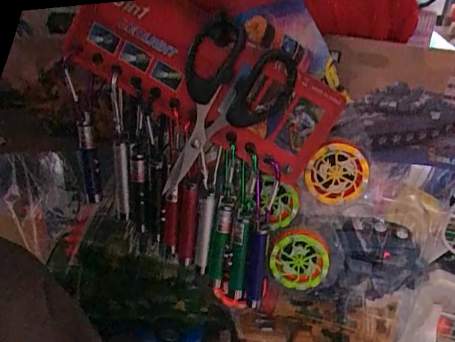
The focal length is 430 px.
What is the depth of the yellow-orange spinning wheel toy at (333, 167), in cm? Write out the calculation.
Opposite edges: (304, 171), (370, 171)
True size ≈ 4.4 cm
Size in the image = 370 − 304 = 66 px
Depth = focal length × true size / size in the image = 430 × 4.4 / 66 = 28.7 cm
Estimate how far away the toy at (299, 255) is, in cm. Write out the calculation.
Opposite edges: (299, 227), (299, 290)
True size ≈ 4.6 cm
Size in the image = 290 − 227 = 63 px
Depth = focal length × true size / size in the image = 430 × 4.6 / 63 = 31.4 cm
